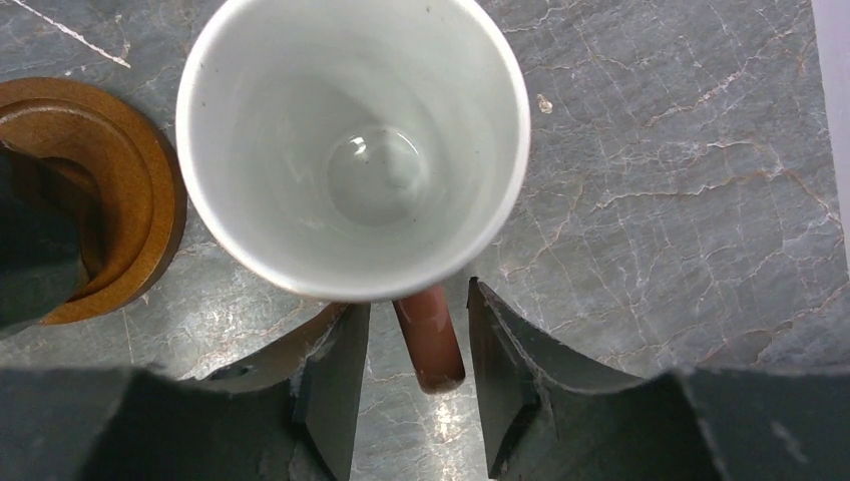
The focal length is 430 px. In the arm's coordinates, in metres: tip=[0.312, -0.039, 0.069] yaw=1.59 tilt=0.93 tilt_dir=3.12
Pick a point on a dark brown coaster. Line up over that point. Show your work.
Dark brown coaster: at (66, 120)
Where the gripper would land: (418, 290)
Error right in the image ≈ -0.154 m
Error up in the image ≈ 0.072 m
Image right, in the arm's axes = (cos(yaw), sin(yaw)) = (cos(1.59), sin(1.59)) = (-0.019, 1.000)
Image up, in the arm's axes = (-sin(yaw), cos(yaw)) = (-1.000, -0.019)
Move = error right × image right + error up × image up = -0.154 × (-0.019, 1.000) + 0.072 × (-1.000, -0.019) = (-0.069, -0.155) m
Target = tip + move = (0.312, -0.039) + (-0.069, -0.155) = (0.243, -0.194) m
Distance to move = √((-0.069)² + (-0.155)²) = 0.170 m
Lined up before moving (within 0.02 m)? 0.170 ≥ 0.02, so no
